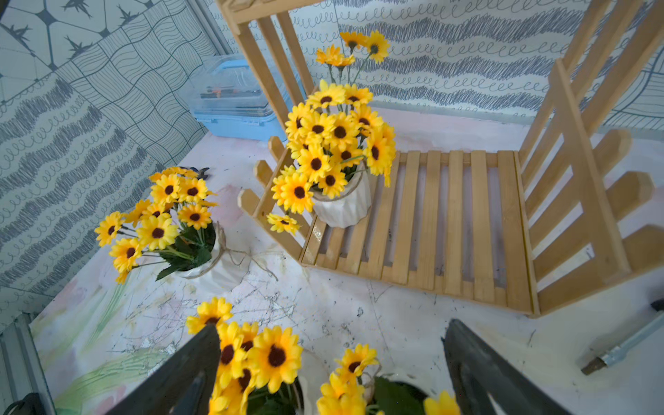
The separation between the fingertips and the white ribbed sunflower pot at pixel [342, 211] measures 8.7 in.
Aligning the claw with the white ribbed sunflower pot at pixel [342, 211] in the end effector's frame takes 0.6 in right and 2.4 in down.
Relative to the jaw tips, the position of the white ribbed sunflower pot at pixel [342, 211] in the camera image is higher.
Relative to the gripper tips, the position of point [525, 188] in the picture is higher.
